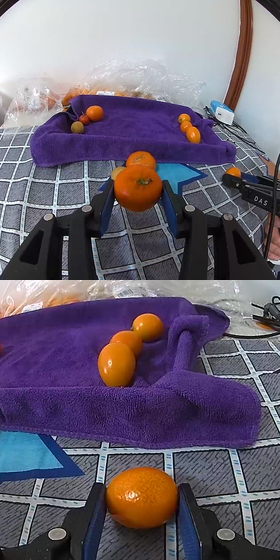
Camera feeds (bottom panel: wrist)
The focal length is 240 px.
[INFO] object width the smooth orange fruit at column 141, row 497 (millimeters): 34
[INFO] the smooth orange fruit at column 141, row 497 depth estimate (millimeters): 101
